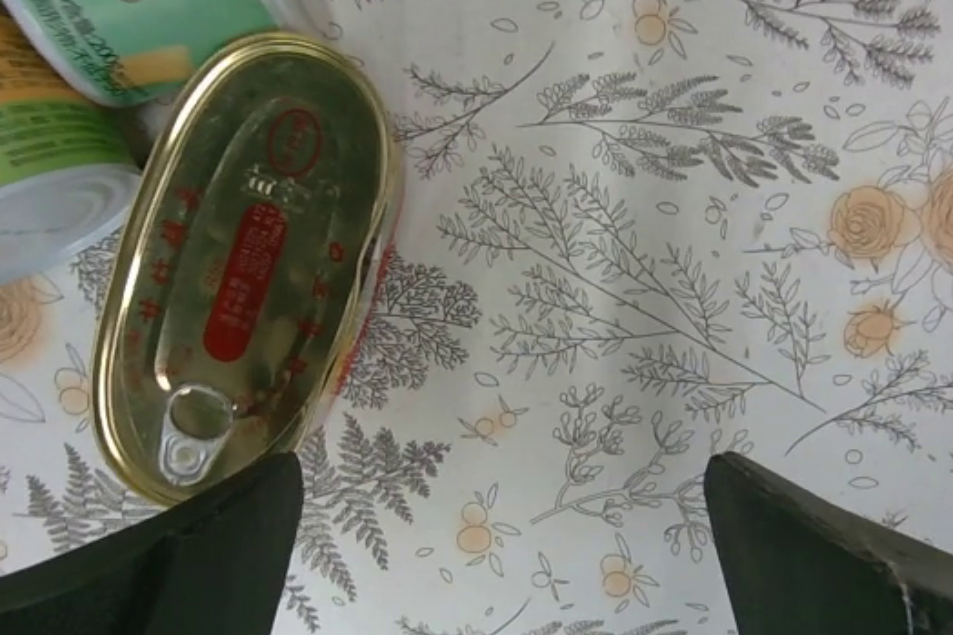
1. To tow the gold oval tin at (270,199) further from the centre of the photo, which side of it should the rope be tied to, right or left?
Left
2. Which half, top or bottom, does the gold oval tin at (270,199) occupy after the frame is given a three-quarter turn anticlockwise?
Top
